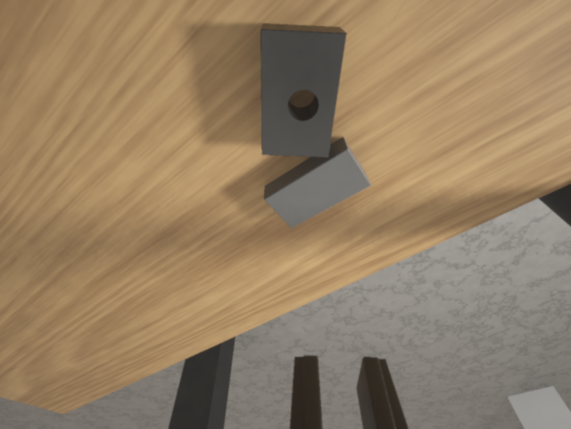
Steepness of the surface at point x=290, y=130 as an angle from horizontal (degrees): 0 deg
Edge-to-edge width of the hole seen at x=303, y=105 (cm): 2.2 centimeters
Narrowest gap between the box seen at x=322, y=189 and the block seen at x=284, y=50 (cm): 0.5 centimeters
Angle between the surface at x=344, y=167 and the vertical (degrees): 90 deg
